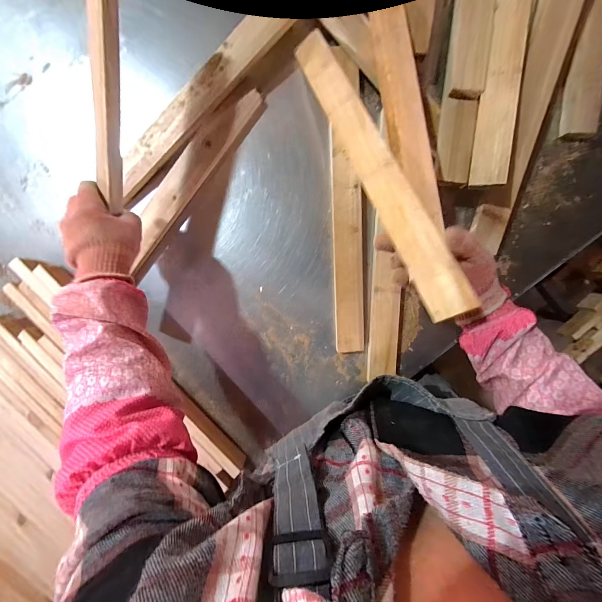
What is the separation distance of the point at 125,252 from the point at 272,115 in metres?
0.35

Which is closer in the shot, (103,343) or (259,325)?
(103,343)

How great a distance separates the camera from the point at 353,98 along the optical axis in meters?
0.42

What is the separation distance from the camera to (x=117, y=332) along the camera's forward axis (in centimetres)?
31.9

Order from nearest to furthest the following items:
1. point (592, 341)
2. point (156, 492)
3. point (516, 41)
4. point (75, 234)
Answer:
point (156, 492) < point (75, 234) < point (516, 41) < point (592, 341)

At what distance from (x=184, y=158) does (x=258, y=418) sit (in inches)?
19.16

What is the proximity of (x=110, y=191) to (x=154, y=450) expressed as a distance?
0.33 m

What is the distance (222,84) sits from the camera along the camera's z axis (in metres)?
0.47

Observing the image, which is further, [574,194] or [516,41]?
[574,194]

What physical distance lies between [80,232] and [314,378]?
425 mm

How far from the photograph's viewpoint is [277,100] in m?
0.51

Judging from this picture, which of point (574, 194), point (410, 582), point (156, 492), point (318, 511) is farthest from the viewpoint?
point (574, 194)

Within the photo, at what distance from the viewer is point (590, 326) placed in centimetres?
74.3

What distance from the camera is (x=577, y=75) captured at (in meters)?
0.49

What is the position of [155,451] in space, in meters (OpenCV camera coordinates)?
(-0.134, 0.139, 0.265)

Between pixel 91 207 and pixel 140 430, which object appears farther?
pixel 91 207

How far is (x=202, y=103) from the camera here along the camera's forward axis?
1.549ft

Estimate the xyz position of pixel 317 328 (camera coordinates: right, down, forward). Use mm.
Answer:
(31, 53, 543)

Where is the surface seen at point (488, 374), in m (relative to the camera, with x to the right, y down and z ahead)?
(0.236, 0.092, 0.360)

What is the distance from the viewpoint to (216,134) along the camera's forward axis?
1.621 ft

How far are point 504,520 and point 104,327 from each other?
36.7 centimetres

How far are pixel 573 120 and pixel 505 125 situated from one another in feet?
0.59

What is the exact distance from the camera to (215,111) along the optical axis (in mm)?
481
